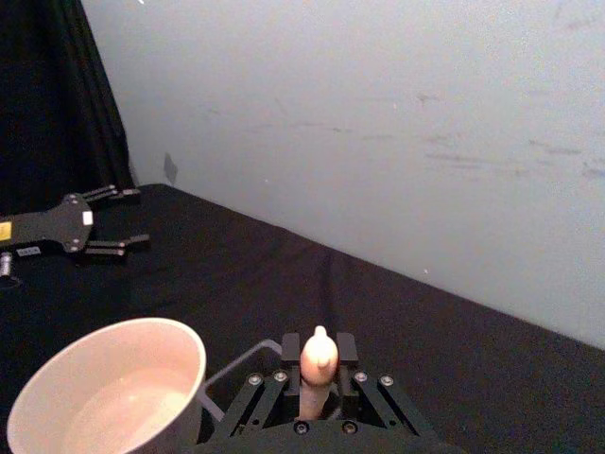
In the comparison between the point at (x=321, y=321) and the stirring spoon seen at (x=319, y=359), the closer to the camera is the stirring spoon seen at (x=319, y=359).
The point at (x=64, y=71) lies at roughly 85.0 cm from the camera.
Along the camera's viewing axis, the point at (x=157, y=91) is 75.6 cm out.
